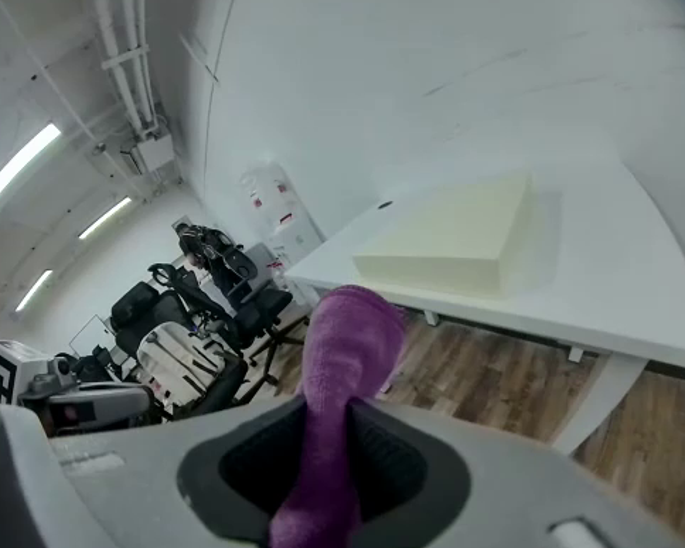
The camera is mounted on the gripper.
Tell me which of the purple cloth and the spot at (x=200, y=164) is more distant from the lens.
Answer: The spot at (x=200, y=164).
